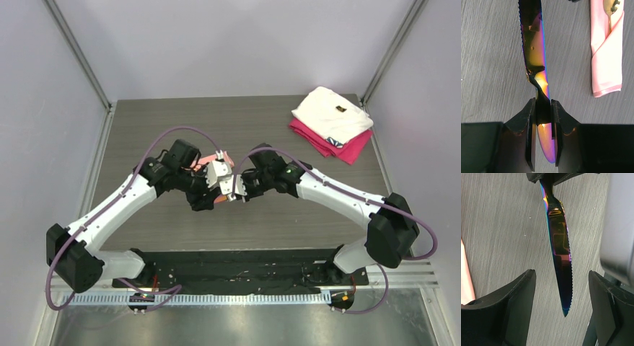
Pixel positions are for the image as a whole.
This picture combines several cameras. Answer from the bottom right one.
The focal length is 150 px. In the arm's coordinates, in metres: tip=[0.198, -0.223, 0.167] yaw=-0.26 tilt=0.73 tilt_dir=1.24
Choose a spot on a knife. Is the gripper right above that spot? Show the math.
Knife: at (559, 244)
Spot straight below the gripper: (561, 270)
Offset right in the image ≈ -0.002 m
Offset up in the image ≈ 0.026 m
Image right, in the arm's axes = (cos(yaw), sin(yaw)) = (cos(-0.26), sin(-0.26)) = (0.966, -0.257)
Image up, in the arm's axes = (-sin(yaw), cos(yaw)) = (0.257, 0.966)
Move = offset right × image right + offset up × image up = -0.002 × (0.966, -0.257) + 0.026 × (0.257, 0.966) = (0.005, 0.026) m
Goal = tip + move = (0.198, -0.223) + (0.005, 0.026) = (0.203, -0.197) m
Length of the move = √(0.005² + 0.026²) = 0.026 m
Lined up (within 0.02 m)? 0.026 ≥ 0.02, so no
